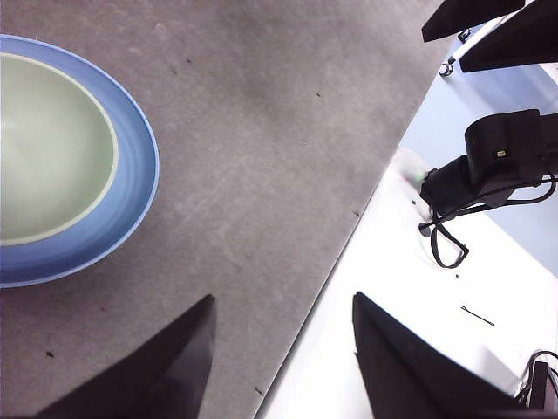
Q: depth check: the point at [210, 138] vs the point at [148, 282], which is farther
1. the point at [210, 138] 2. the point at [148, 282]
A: 1
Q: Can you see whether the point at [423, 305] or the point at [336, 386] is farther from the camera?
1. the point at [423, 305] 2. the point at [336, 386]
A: 1
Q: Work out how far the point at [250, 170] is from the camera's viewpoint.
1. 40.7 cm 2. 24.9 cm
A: 1
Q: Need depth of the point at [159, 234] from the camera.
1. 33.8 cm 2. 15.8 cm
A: 1
